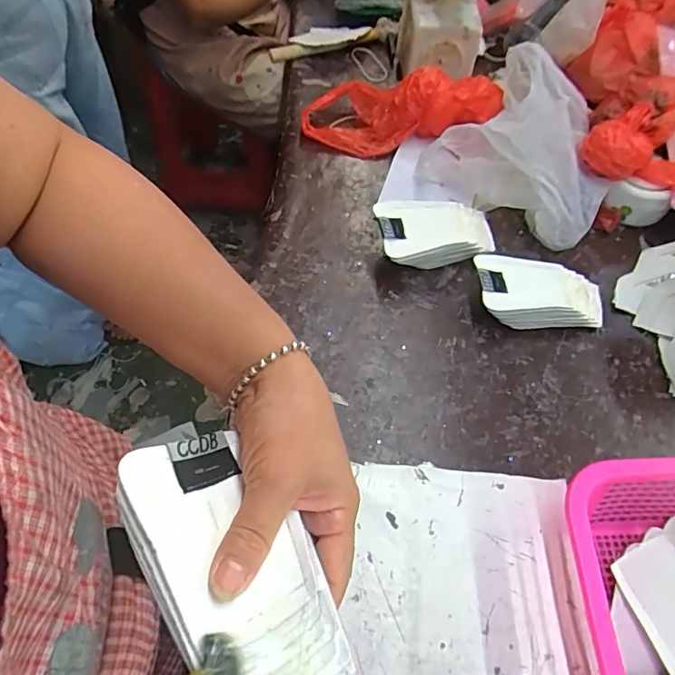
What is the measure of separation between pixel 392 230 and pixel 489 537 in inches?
14.22

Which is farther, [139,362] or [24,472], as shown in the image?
[139,362]

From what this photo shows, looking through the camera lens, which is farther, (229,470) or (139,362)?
(139,362)

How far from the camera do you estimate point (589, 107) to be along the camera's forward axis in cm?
71.8

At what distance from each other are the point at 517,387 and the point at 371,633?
300 mm

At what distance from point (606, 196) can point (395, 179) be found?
284 mm

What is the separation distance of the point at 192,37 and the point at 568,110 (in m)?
0.832

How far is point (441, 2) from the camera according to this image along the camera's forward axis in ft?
2.565

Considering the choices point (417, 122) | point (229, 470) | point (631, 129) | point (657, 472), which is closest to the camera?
point (229, 470)

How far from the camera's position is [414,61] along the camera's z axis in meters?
0.800

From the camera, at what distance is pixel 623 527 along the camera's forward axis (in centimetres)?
49.4

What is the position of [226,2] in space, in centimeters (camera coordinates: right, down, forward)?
(-23.1, -69.8, 106.3)

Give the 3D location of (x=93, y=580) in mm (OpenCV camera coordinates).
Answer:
(-124, 123, 259)

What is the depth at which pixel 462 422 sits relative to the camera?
55.3cm

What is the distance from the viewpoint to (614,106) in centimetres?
67.3

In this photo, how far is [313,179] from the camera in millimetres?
749

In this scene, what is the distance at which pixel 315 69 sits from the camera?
91.0 cm

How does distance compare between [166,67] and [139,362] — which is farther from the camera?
[139,362]

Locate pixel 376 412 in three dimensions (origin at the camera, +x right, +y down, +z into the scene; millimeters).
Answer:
(43, 82, 558)

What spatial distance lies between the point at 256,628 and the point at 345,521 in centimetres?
6.6

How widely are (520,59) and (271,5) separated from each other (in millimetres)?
788

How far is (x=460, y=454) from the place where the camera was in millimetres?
537

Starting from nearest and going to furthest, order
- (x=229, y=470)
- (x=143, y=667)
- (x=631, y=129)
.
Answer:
(x=229, y=470)
(x=143, y=667)
(x=631, y=129)
